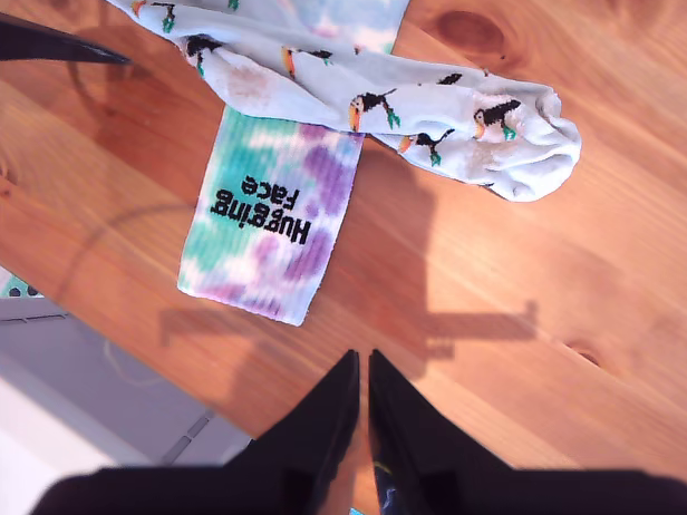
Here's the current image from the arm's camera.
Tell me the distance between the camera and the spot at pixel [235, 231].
Roughly 0.257 meters.
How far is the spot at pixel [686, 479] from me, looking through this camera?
0.244 meters from the camera.
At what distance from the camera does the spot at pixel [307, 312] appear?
Close to 0.257 meters.
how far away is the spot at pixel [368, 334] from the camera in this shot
It's about 0.260 meters away.
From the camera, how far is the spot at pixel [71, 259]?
The depth is 0.276 meters.
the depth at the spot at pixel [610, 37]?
Roughly 0.244 meters.
